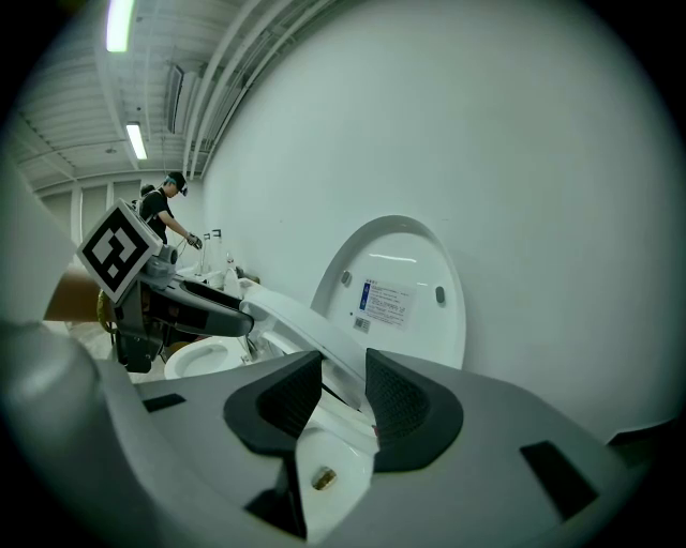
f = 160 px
Judging from the image, how far is the seat located at <284, 316> from the lid located at <397, 295>? I need it in millimeters.
=> It's about 346 mm.
Give me the depth of the seat located at <284, 316>. I need it in millimeters.
=> Estimated at 118 mm.
Based on this photo, what's the distance between pixel <342, 229> and pixel <219, 262>? I need it in millimeters.
=> Close to 2302 mm.
